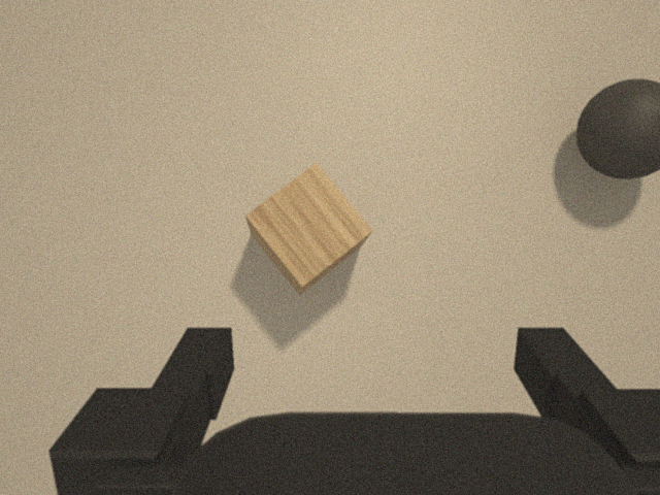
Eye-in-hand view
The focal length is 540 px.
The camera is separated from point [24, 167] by 23 cm.
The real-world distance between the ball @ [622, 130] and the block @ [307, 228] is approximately 13 cm.
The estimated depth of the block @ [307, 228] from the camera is 20 cm.
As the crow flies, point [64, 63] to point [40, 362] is 13 cm.
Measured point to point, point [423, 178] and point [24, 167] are 18 cm apart.
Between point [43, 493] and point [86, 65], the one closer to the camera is point [43, 493].
